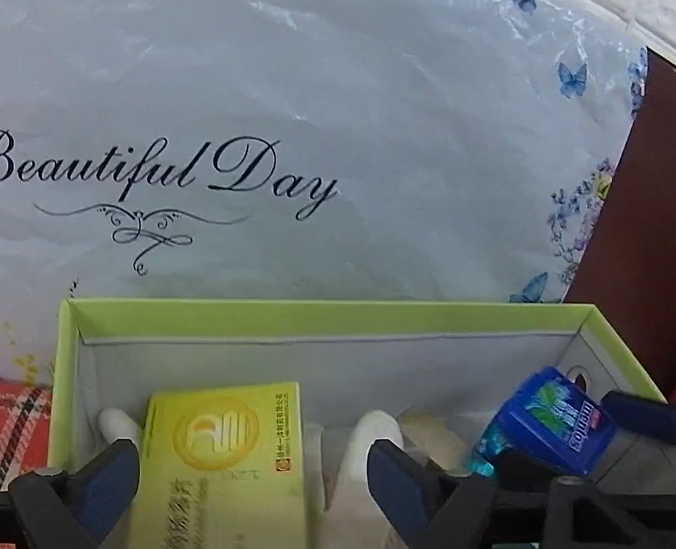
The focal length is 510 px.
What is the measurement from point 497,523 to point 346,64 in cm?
17.5

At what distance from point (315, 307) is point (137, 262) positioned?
9.0 centimetres

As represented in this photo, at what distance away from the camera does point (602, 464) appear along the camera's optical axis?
250 mm

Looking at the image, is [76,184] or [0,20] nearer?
[0,20]

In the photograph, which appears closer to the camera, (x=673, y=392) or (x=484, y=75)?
(x=484, y=75)

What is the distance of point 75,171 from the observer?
0.198 metres

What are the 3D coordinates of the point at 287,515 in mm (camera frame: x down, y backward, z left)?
(85, -165, 16)

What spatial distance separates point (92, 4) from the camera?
0.163 metres

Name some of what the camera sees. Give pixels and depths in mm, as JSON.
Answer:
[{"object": "blue mint box", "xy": [552, 423], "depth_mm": 212}, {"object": "green-rimmed open box", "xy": [329, 310], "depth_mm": 212}, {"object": "yellow carton", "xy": [226, 478], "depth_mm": 174}, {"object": "plastic-wrapped floral pillow", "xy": [191, 101], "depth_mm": 193}]

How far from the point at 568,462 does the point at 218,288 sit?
18.3 cm

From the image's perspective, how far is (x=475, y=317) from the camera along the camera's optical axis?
0.243 m

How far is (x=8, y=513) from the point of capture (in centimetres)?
7.2

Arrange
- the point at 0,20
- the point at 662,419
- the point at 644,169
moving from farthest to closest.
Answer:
1. the point at 644,169
2. the point at 662,419
3. the point at 0,20

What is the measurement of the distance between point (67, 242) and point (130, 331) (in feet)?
0.214

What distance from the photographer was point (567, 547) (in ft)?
0.217

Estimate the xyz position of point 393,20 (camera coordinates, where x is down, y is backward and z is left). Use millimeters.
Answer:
(-104, -191, -26)

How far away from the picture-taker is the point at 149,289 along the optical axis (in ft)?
0.777

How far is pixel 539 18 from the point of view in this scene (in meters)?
0.199
